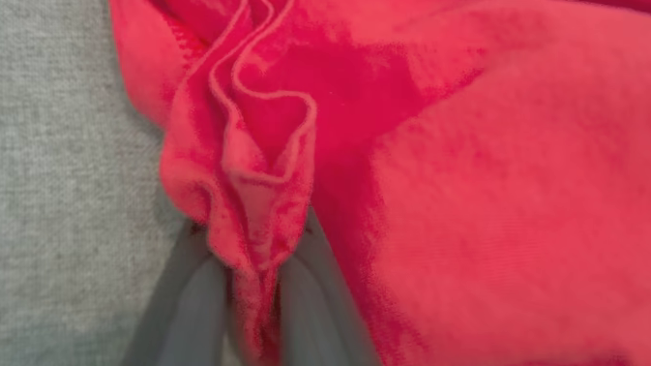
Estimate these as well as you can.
- Say the depth of pixel (78, 102).
- 8.3 centimeters from the camera.
- How far off is pixel (112, 176) from whoever took this picture?
- The depth is 8.2 centimeters.
- For this image, determine the depth of pixel (2, 256).
- It's 7.2 centimeters away.
- Find the depth of pixel (97, 365).
- Its depth is about 7.3 centimeters.
- What's the straight distance from pixel (78, 102) over to pixel (103, 142)?
- About 1.0 centimeters apart.
- How far into the scene is pixel (117, 230), counting from the camera?
- Roughly 7.9 centimeters from the viewpoint.
